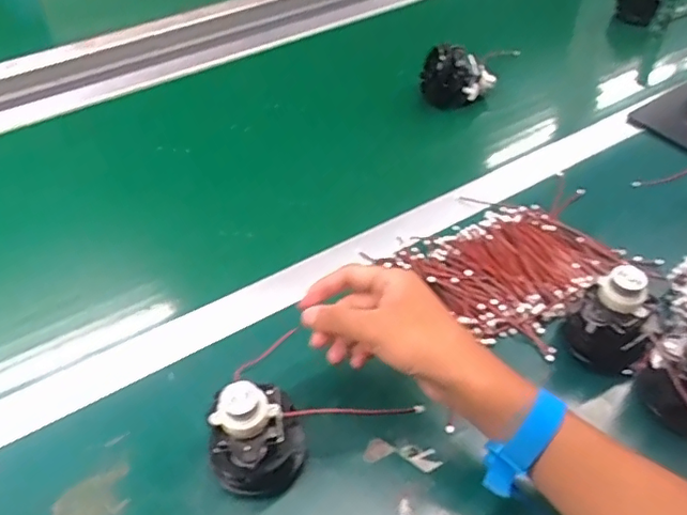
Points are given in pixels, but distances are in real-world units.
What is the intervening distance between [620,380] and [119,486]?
392 mm

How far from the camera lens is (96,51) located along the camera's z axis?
914 mm

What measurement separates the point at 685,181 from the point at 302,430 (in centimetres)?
45.6

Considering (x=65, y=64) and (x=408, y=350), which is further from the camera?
(x=65, y=64)

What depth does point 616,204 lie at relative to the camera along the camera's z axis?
68.5 centimetres

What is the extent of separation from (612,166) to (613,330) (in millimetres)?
213

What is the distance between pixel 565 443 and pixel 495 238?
246 millimetres

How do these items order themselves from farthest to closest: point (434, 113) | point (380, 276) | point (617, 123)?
point (434, 113) > point (617, 123) > point (380, 276)

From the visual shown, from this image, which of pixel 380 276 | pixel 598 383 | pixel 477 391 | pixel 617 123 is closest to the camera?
pixel 477 391

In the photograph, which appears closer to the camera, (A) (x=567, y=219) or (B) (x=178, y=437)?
(B) (x=178, y=437)

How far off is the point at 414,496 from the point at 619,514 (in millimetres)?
133

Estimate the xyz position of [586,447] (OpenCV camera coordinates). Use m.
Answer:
(0.151, 0.118, 0.376)

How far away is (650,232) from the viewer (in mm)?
735

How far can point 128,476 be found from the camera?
44.8 cm

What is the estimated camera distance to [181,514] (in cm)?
42.6

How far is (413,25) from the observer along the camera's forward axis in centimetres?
78.1

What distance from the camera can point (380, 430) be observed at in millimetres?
466

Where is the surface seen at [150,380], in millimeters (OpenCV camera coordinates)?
(-159, 102, 501)

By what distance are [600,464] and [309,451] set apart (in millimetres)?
199

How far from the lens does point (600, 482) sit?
14.78 inches

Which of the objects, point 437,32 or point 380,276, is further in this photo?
point 437,32

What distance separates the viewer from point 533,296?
1.752 ft

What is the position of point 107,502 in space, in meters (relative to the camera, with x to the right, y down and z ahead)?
(-0.168, 0.175, 0.432)
